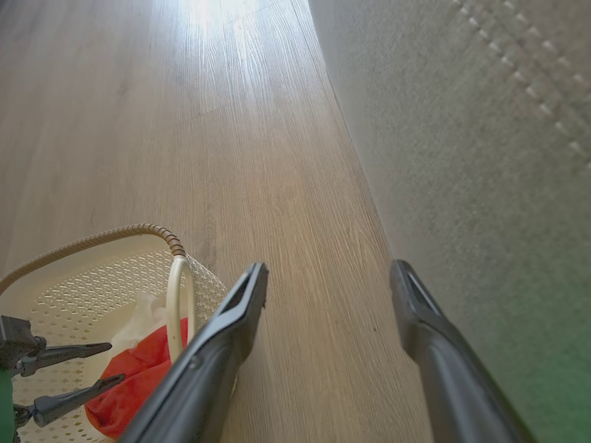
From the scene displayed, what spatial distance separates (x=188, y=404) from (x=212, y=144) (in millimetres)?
604

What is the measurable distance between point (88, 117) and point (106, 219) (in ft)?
1.198

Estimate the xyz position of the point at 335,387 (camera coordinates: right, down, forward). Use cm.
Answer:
(4.8, 19.9, 36.2)

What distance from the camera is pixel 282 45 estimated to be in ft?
2.314

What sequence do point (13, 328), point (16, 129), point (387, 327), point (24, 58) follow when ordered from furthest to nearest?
point (24, 58) > point (16, 129) > point (387, 327) > point (13, 328)

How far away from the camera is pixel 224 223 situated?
521 mm

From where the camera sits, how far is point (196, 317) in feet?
1.036

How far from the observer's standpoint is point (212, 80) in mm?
723

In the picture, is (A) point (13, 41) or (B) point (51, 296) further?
(A) point (13, 41)

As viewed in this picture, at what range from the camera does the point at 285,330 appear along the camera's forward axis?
0.410 metres

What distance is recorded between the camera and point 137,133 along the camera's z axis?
0.716 meters

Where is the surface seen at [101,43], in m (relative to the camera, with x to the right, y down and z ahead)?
(-0.604, -0.555, 1.000)

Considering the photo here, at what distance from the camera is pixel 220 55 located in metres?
0.763

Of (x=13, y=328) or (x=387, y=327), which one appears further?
(x=387, y=327)

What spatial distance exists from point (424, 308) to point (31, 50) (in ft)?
5.261

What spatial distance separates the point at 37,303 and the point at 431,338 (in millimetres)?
526

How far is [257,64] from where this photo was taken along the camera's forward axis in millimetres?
700

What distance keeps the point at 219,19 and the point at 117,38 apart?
0.363 m

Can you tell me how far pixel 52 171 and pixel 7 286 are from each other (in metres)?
0.457

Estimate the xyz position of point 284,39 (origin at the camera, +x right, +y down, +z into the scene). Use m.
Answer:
(-0.025, -0.422, 0.715)

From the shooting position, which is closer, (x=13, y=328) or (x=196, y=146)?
(x=13, y=328)

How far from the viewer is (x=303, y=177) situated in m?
0.512

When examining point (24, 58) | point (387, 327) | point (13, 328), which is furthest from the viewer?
point (24, 58)
